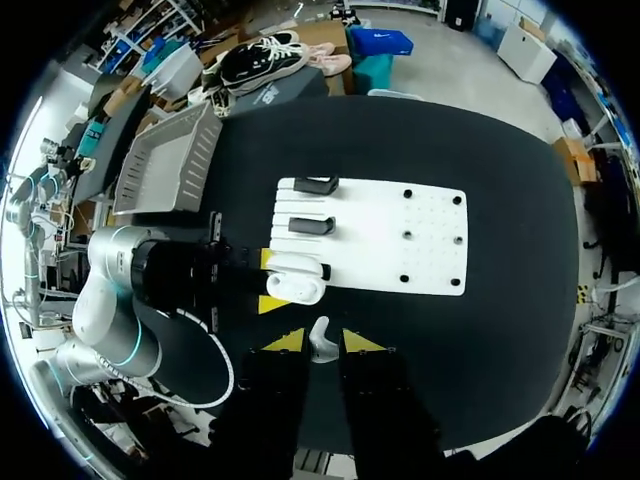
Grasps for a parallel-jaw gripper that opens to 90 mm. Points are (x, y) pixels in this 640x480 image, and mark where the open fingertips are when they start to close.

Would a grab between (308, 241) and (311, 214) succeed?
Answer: Yes

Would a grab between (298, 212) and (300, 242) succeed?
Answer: Yes

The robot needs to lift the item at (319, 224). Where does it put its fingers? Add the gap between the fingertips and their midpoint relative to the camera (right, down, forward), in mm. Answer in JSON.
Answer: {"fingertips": [[313, 242], [316, 213]], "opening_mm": 42, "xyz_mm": [-14, -33, 299]}

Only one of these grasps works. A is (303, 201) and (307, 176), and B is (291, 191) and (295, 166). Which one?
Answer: A

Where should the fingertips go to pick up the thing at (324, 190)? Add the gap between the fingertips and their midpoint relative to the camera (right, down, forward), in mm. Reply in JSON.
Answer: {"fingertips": [[317, 202], [320, 175]], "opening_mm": 43, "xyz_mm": [-8, -93, 302]}

